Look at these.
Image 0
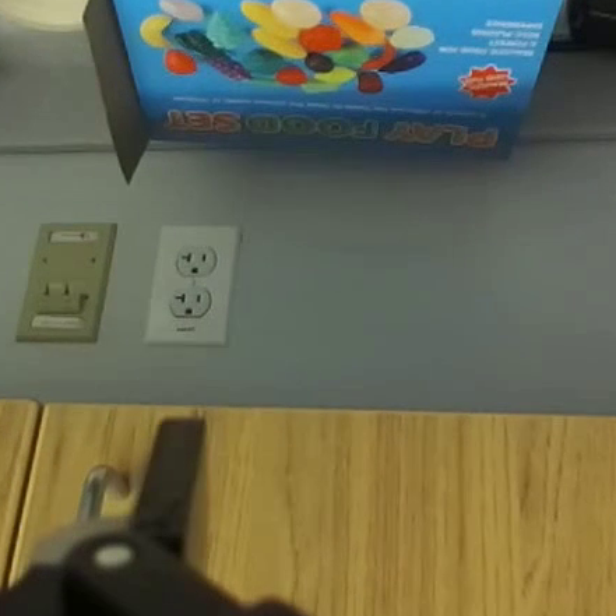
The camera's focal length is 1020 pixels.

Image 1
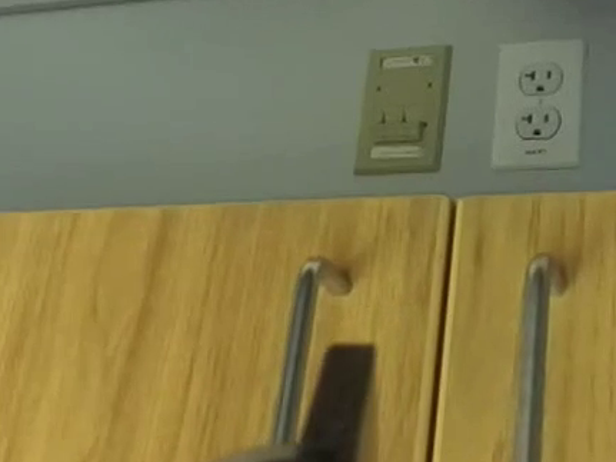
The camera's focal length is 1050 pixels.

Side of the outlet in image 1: right.
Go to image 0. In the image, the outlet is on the left.
